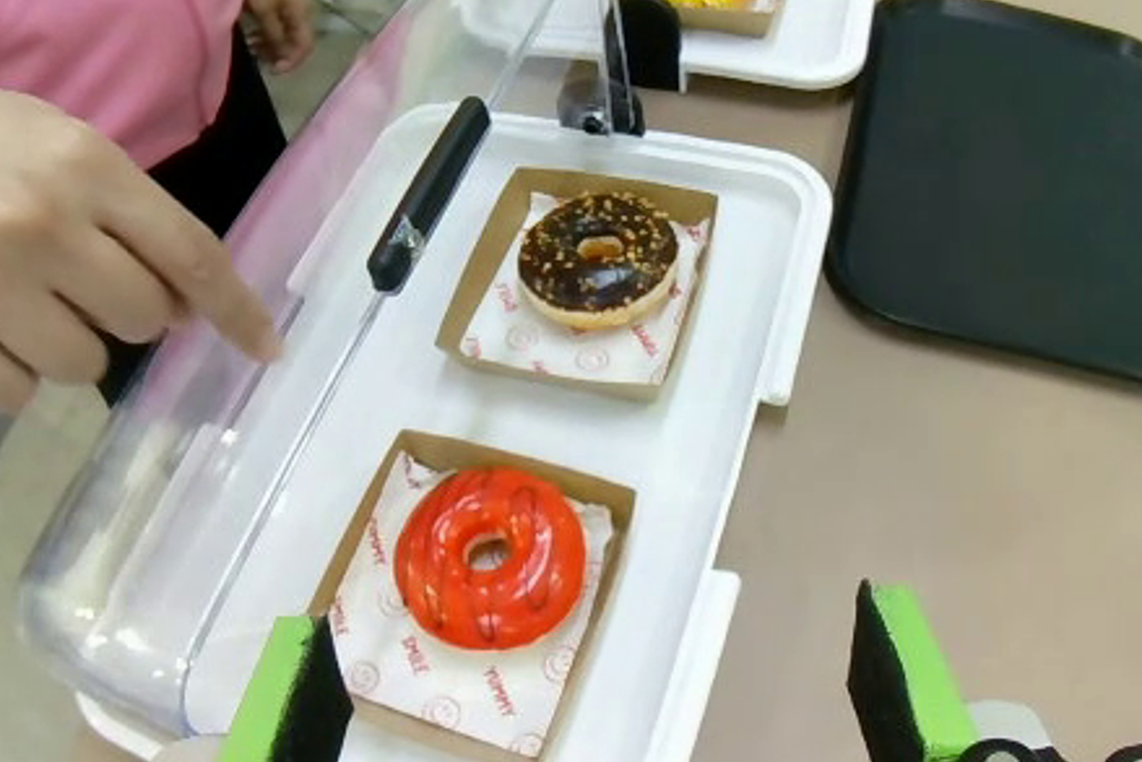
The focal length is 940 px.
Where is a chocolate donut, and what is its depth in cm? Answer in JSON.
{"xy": [602, 258], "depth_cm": 54.1}
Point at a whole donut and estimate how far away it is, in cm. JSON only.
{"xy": [466, 604], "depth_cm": 41.9}
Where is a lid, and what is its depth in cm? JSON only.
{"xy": [139, 560], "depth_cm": 30.6}
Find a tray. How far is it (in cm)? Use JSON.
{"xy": [1023, 214], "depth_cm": 55.3}
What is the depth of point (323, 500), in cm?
50.3
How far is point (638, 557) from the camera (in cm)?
45.8
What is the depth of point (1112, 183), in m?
0.559
